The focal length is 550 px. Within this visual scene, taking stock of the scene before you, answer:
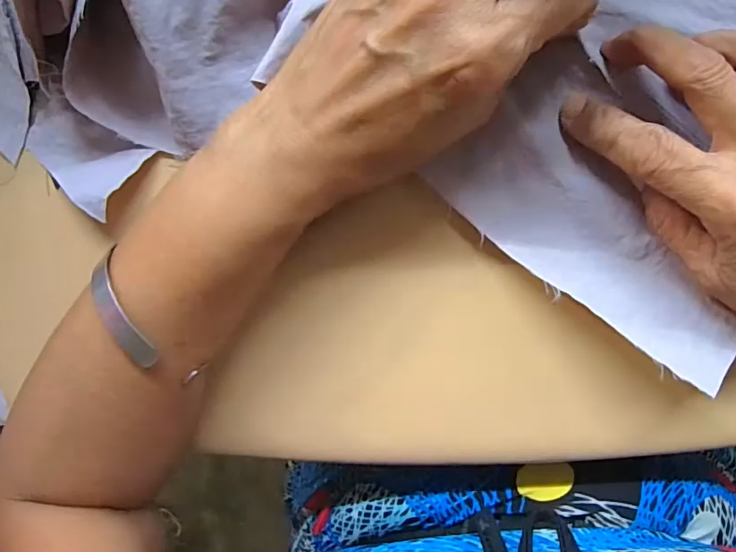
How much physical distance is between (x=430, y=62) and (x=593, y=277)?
9.5cm

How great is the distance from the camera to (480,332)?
19.9 cm

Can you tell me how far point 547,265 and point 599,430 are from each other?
0.238ft

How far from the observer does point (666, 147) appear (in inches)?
5.64

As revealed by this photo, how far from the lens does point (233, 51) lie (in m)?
0.198

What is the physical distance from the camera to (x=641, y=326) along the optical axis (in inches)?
6.57

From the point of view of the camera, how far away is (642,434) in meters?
0.192

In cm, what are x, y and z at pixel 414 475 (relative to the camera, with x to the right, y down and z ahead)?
(2.0, 9.8, 25.8)

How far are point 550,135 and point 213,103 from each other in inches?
5.08

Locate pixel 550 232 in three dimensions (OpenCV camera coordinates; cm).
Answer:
(6.4, -1.6, 18.6)

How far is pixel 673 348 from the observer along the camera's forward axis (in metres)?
0.163

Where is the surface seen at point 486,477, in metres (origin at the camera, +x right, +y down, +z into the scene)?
(0.053, 0.095, 0.241)

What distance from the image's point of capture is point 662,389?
18.7cm

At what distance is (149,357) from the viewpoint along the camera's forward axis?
6.92 inches

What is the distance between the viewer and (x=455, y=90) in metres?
0.142
